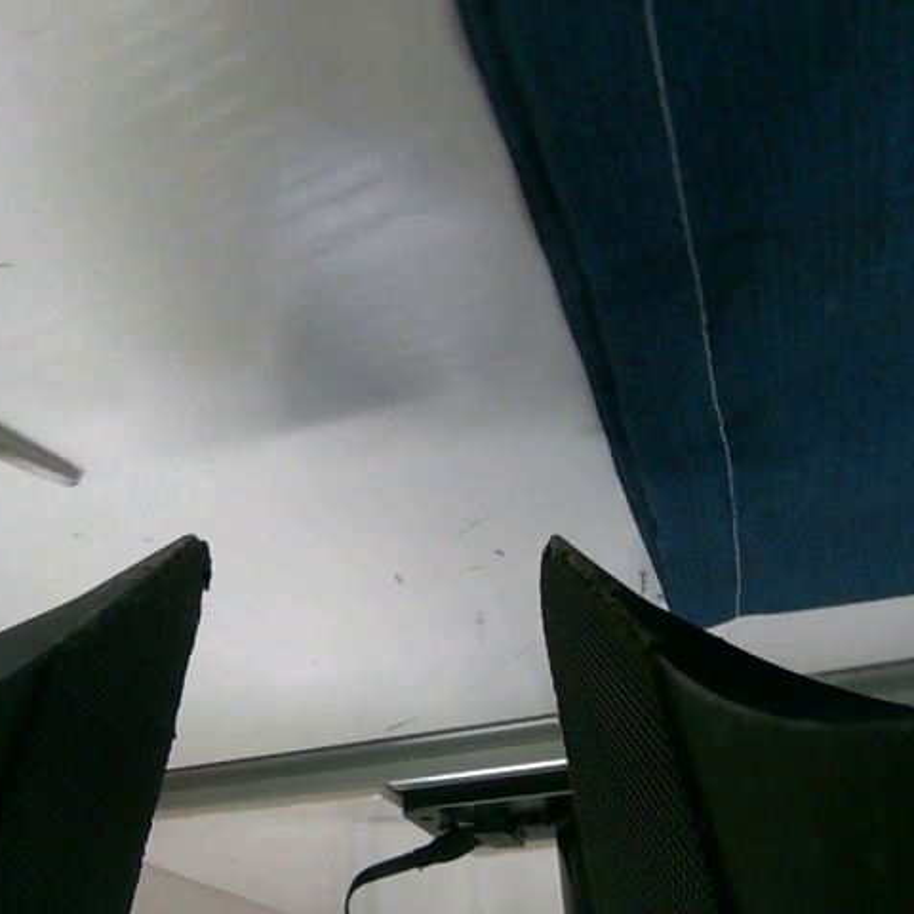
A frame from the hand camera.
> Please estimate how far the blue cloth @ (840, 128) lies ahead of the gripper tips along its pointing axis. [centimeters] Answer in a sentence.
In the gripper's forward direction, the gap from the tips to the blue cloth @ (840, 128) measures 3.0 cm.
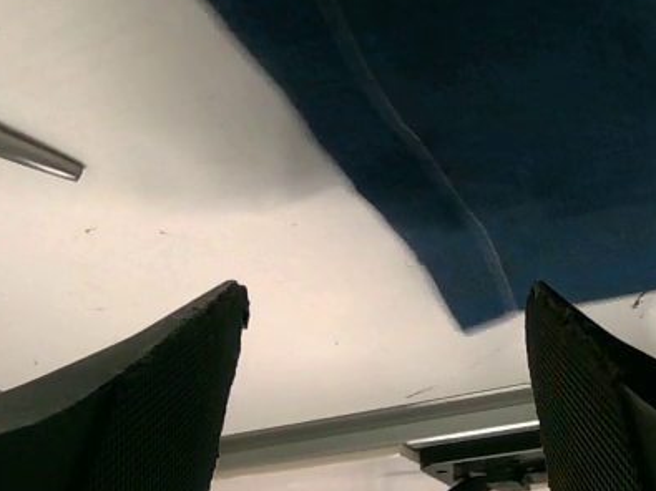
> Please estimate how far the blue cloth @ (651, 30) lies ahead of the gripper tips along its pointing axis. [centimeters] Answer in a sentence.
In the gripper's forward direction, the gap from the tips to the blue cloth @ (651, 30) measures 2.3 cm.
